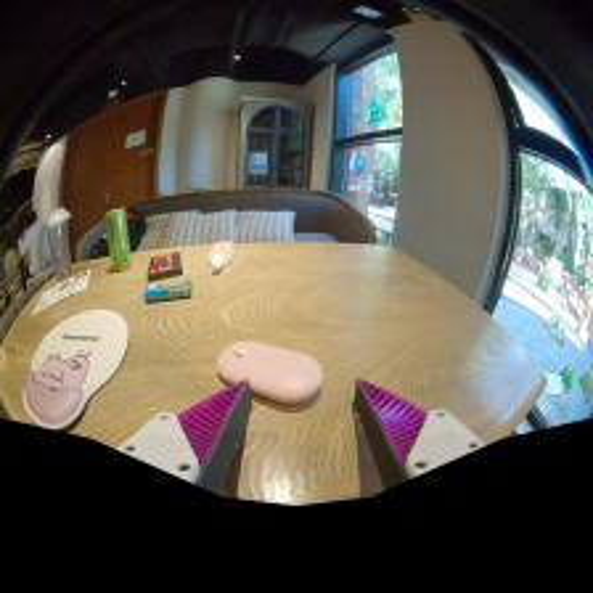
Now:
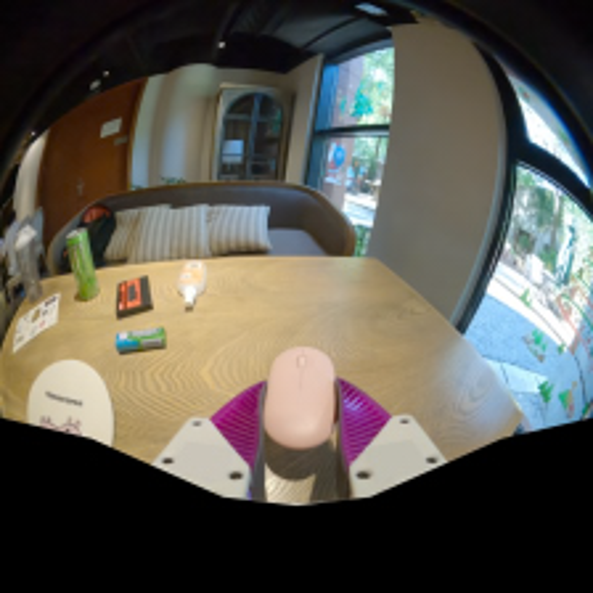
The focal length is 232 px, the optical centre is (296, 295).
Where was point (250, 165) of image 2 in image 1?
[275, 176]
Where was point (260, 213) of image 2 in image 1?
[286, 217]
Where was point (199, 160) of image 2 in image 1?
[226, 172]
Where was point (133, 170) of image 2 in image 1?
[161, 181]
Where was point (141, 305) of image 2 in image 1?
[172, 270]
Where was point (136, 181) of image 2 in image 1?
[164, 191]
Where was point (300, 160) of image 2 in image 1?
[323, 170]
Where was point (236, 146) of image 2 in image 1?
[261, 158]
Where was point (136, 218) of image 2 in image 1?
[166, 222]
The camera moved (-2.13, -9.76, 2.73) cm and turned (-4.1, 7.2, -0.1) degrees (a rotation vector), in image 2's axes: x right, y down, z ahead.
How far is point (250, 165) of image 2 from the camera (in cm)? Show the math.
Same point in image 1: (275, 176)
Lens distortion: too large to triangulate
Depth by eye ≈ 218.3 cm
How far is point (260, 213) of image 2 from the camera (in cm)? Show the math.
Same point in image 1: (286, 217)
Lens distortion: small
With the camera's turn undone = (286, 217) rotated by (4.1, -7.2, 0.1) degrees = (256, 197)
Parallax in y = 197 - 213 = -16 px
Pixels from centre = 197 - 295 = -98 px
Depth = (focal length * move down - pixels from centre * move ahead) / parallax = (232 * (-9.76) - (-98) * 2.73) / (-16) = (-2264.32 - (-267.54)) / (-16) = -1996.78 / (-16) = 124.8 cm
